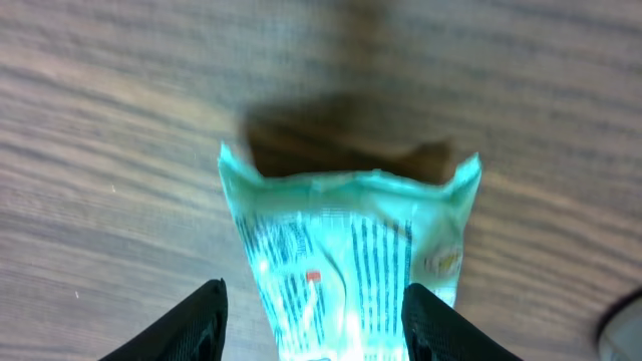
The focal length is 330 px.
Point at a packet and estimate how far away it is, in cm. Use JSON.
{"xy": [351, 235], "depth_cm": 9.7}
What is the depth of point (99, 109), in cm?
11.2
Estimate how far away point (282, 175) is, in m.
0.120
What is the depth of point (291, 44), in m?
0.098
